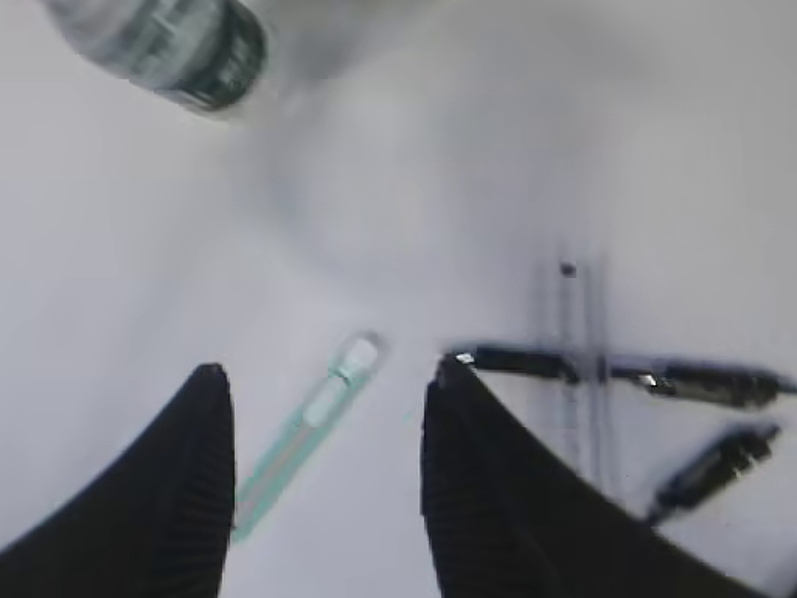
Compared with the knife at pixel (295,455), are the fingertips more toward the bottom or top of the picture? top
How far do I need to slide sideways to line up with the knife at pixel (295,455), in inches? 0.4in to the left
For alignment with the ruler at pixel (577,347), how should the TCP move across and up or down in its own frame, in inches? 4.7in to the right / 4.9in down
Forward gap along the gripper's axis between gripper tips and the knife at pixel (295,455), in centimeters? around 20.4cm
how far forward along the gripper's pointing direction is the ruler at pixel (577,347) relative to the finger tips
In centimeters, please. around 19.3cm
